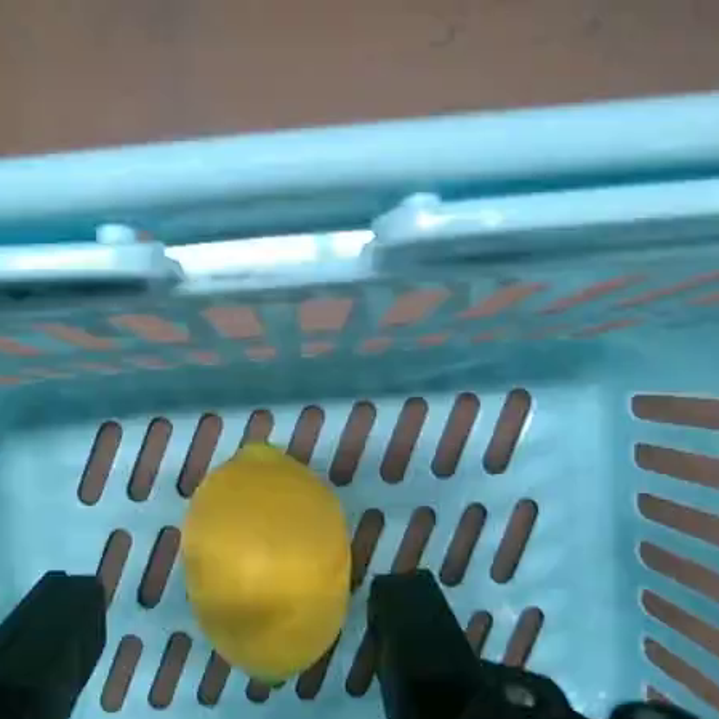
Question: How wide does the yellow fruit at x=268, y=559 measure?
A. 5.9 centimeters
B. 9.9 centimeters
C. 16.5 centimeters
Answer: A.

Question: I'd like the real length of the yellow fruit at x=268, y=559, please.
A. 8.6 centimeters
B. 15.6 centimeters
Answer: A.

